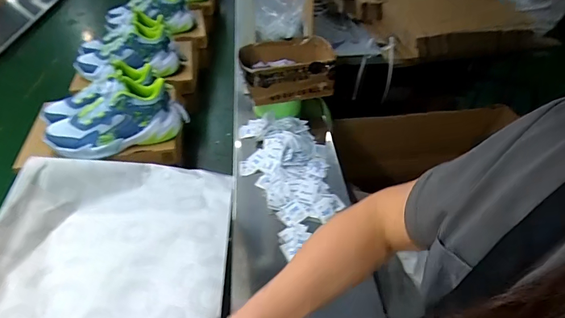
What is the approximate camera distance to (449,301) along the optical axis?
0.274 metres

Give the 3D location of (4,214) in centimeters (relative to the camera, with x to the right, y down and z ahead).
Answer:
(-34.8, 7.0, 47.0)

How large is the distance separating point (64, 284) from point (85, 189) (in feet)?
0.454

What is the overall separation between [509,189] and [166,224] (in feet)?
1.359

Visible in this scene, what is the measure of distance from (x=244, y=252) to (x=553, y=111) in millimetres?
672

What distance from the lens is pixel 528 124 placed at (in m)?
0.248

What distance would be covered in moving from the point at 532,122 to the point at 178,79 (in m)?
0.920

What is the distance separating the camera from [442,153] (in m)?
1.469

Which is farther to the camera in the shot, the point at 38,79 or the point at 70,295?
the point at 38,79

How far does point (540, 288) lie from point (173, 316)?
38.4 centimetres

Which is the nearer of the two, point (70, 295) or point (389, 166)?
point (70, 295)

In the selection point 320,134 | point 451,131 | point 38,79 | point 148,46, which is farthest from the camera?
point 451,131

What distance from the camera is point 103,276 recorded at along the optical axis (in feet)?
1.549

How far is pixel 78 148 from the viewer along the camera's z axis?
0.717m

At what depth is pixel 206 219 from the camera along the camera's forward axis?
52.0 centimetres

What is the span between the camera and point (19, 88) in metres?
1.171

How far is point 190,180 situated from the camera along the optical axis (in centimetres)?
60.8

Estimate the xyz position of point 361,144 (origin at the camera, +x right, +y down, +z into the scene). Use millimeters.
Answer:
(266, -49, 1263)

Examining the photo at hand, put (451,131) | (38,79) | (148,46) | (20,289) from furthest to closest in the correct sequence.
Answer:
1. (451,131)
2. (38,79)
3. (148,46)
4. (20,289)

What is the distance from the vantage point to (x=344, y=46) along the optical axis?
1.387 meters

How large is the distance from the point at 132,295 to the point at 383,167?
1.084m

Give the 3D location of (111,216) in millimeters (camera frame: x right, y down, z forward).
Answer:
(-240, 80, 526)

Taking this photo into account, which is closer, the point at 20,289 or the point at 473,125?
the point at 20,289
